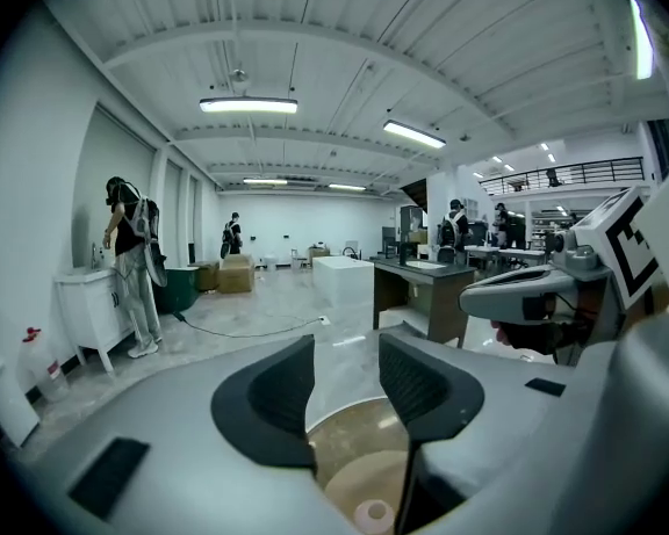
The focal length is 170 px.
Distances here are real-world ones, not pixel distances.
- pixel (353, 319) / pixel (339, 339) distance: 0.49 metres.
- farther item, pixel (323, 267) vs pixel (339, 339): Pixel (323, 267).
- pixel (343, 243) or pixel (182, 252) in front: Pixel (182, 252).
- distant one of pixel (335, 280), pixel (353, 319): Pixel (335, 280).
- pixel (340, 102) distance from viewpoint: 1.93 metres.
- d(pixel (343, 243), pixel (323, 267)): 3.02 metres.
